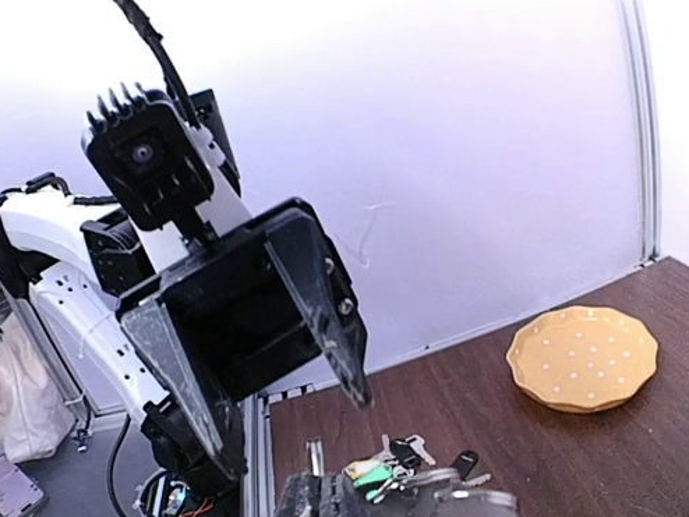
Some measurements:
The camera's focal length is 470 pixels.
What's the depth to the surface at (x=288, y=361)?
a) 31.0 centimeters
b) 44.7 centimeters
c) 21.4 centimeters
-> c
What is the Euclidean distance between the surface at (x=288, y=361) and the surface at (x=562, y=321)?
a) 26.6 centimeters
b) 52.1 centimeters
c) 37.2 centimeters
-> b
How far away from the viewer does the surface at (x=297, y=407) sit?
a) 62.5 centimeters
b) 31.9 centimeters
-> a
Of the surface at (x=109, y=81) and the surface at (x=39, y=268), which sits deeper in the scene?
a) the surface at (x=109, y=81)
b) the surface at (x=39, y=268)
-> a
Which of these is closer to the viewer: the surface at (x=204, y=275) or the surface at (x=562, y=321)?
a) the surface at (x=562, y=321)
b) the surface at (x=204, y=275)
-> b
Find the distance between the surface at (x=645, y=450) and the camera.
a) 71.1 centimeters
b) 40.0 centimeters
-> b
Straight-line distance, the surface at (x=297, y=407) to the surface at (x=204, y=275)?
a) 98.3 centimeters
b) 48.0 centimeters
-> b
